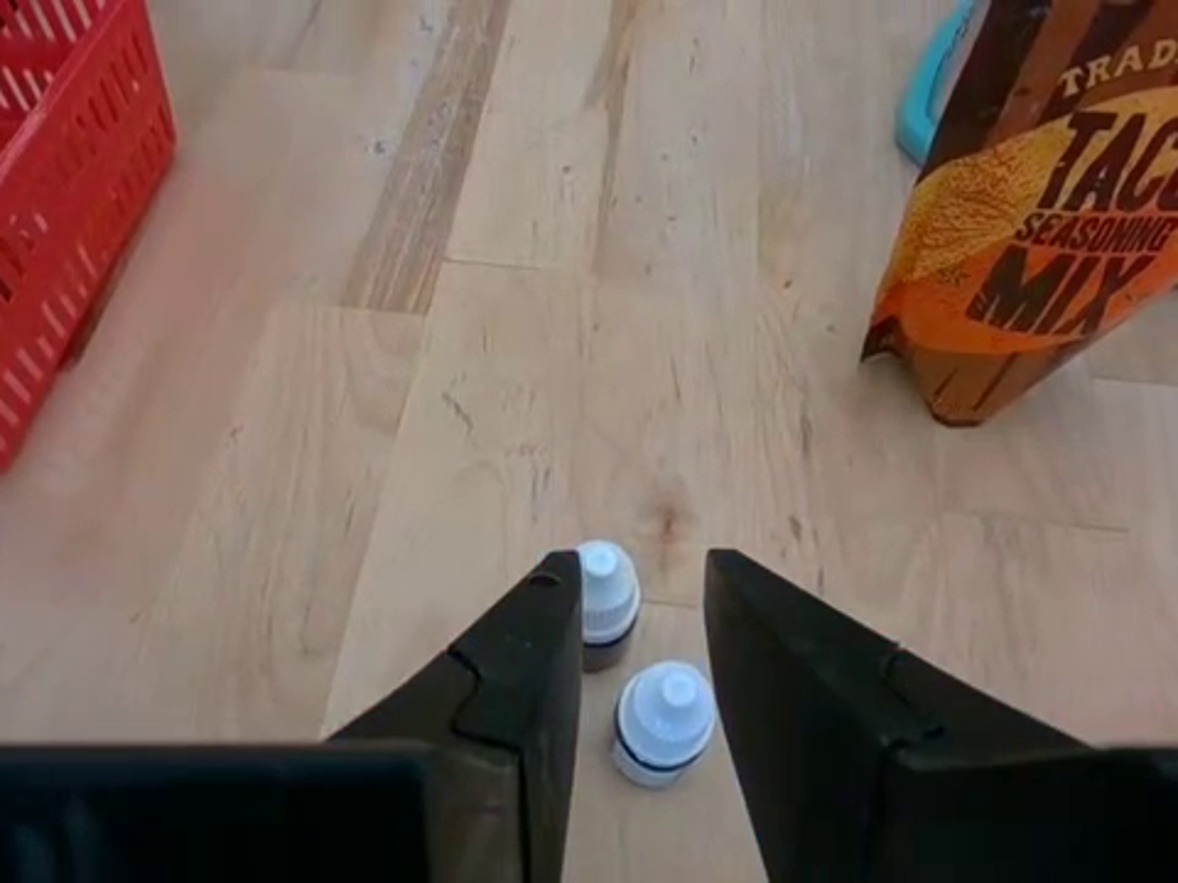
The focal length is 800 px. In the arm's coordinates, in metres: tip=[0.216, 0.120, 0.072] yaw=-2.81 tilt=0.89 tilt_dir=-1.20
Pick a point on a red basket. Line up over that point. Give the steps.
Red basket: at (6, 89)
Going straight down, the gripper lands at: (634, 665)
Error right in the image ≈ -0.194 m
Error up in the image ≈ 0.186 m
Image right, in the arm's axes = (cos(yaw), sin(yaw)) = (cos(-2.81), sin(-2.81)) = (-0.946, -0.326)
Image up, in the arm's axes = (-sin(yaw), cos(yaw)) = (0.326, -0.946)
Move = error right * image right + error up * image up = -0.194 * (-0.946, -0.326) + 0.186 * (0.326, -0.946) = (0.244, -0.113) m
Goal = tip + move = (0.216, 0.120) + (0.244, -0.113) = (0.460, 0.007) m
Distance to move = sqrt(0.244^2 + (-0.113)^2) = 0.269 m
Already lined up (within 0.02 m)? 0.269 >= 0.02, so no
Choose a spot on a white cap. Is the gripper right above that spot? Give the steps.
White cap: at (612, 589)
Going straight down, the gripper lands at: (634, 665)
Error right in the image ≈ -0.004 m
Error up in the image ≈ 0.013 m
Image right, in the arm's axes = (cos(yaw), sin(yaw)) = (cos(-2.81), sin(-2.81)) = (-0.946, -0.326)
Image up, in the arm's axes = (-sin(yaw), cos(yaw)) = (0.326, -0.946)
Move = error right * image right + error up * image up = -0.004 * (-0.946, -0.326) + 0.013 * (0.326, -0.946) = (0.008, -0.011) m
Goal = tip + move = (0.216, 0.120) + (0.008, -0.011) = (0.224, 0.109) m
Distance to move = sqrt(0.008^2 + (-0.011)^2) = 0.014 m
Lined up (within 0.02 m)? 0.014 < 0.02, so yes
